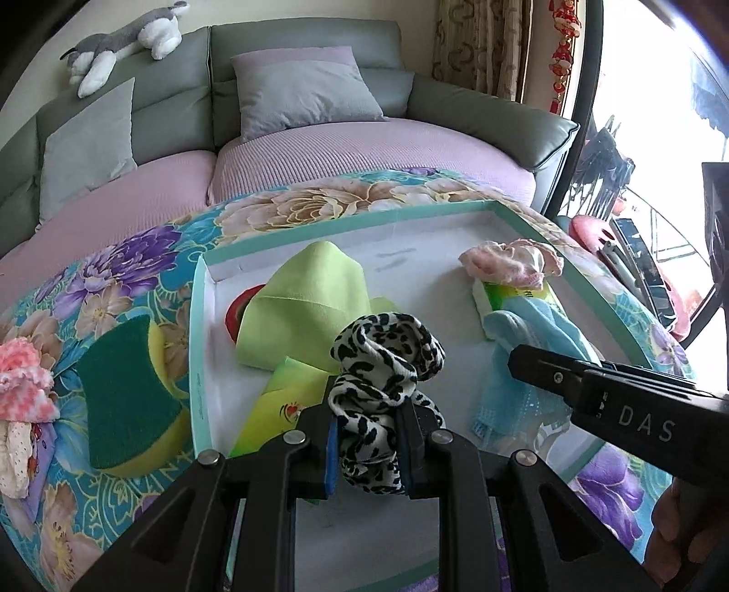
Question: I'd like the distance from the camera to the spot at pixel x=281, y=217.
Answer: About 27.6 cm.

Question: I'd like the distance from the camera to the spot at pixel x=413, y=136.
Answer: About 54.5 cm.

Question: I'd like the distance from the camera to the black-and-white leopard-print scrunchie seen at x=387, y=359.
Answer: About 9.8 cm.

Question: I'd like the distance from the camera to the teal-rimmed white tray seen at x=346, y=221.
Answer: About 21.7 cm.

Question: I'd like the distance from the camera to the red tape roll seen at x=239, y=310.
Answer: About 16.7 cm.

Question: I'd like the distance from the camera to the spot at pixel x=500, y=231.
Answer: About 25.9 cm.

